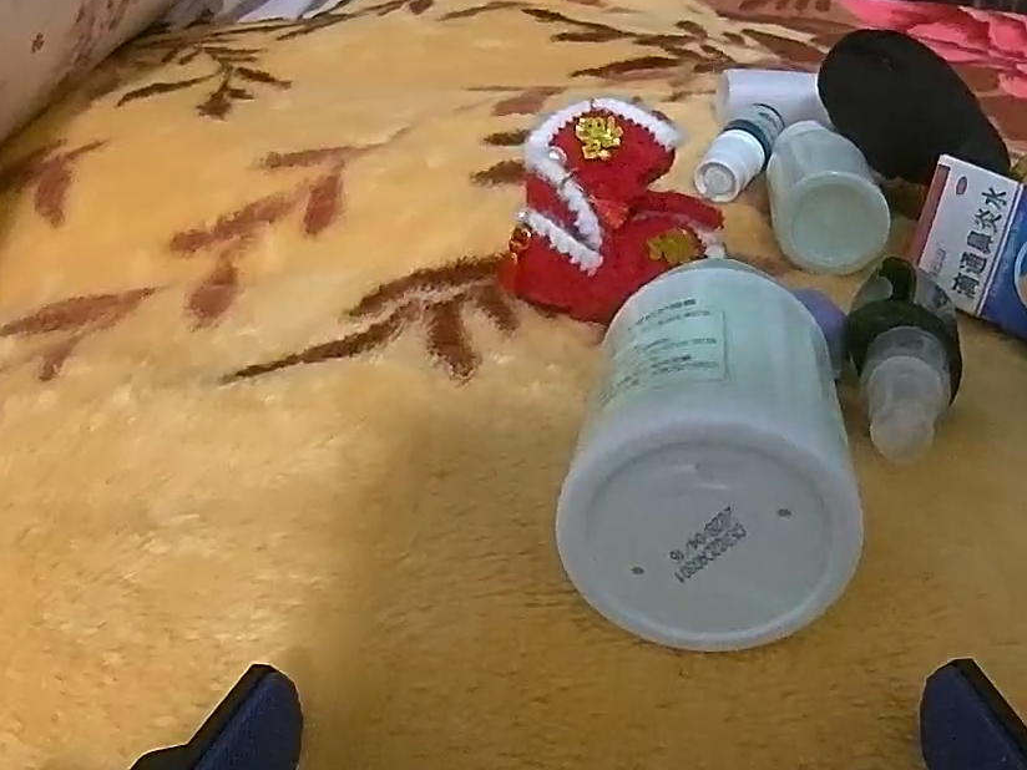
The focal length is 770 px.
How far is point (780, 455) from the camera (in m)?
0.104
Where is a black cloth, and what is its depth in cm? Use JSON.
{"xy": [906, 95], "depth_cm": 24.8}
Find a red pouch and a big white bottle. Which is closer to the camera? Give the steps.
Red pouch: pixel (611, 212), depth ≈ 20.5 cm
Big white bottle: pixel (709, 464), depth ≈ 10.6 cm
Comparison: 10.6 < 20.5
Closer to the camera: big white bottle
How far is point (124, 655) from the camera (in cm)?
11.0
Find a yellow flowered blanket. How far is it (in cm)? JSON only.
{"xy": [236, 526], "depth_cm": 13.6}
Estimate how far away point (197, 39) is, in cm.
42.9
